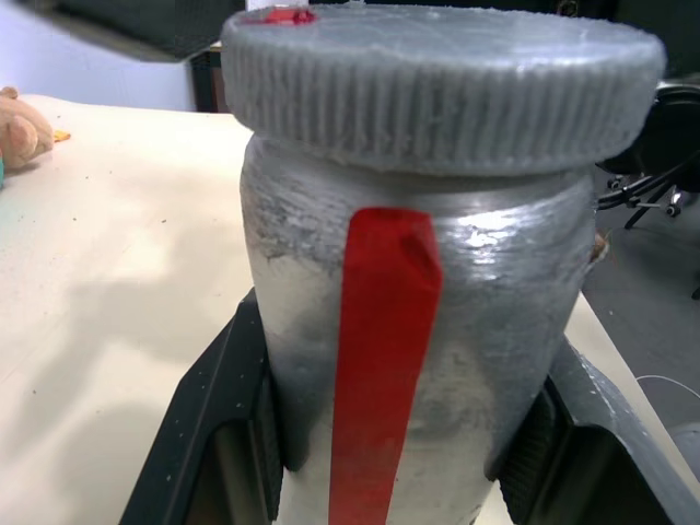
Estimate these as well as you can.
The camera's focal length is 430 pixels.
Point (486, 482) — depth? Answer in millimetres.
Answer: 71 millimetres
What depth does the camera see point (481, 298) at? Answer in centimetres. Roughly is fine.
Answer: 5 centimetres
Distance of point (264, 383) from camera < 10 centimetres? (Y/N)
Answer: Y
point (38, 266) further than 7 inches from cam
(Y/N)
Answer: Y
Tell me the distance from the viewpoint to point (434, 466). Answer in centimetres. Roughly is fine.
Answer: 6 centimetres
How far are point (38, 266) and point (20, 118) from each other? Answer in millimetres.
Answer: 192 millimetres
